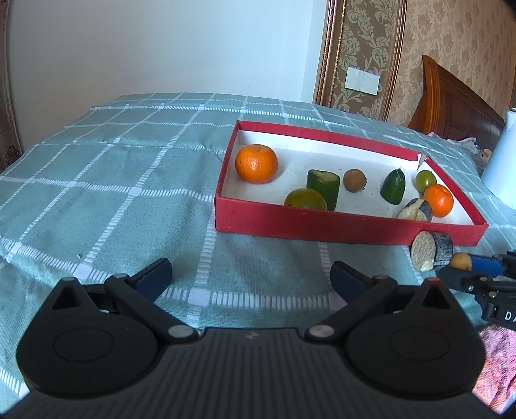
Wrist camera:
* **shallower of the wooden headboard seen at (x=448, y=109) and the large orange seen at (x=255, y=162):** large orange
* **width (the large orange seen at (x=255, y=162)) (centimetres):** 4.2
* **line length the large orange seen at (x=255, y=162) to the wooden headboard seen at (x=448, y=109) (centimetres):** 135.6
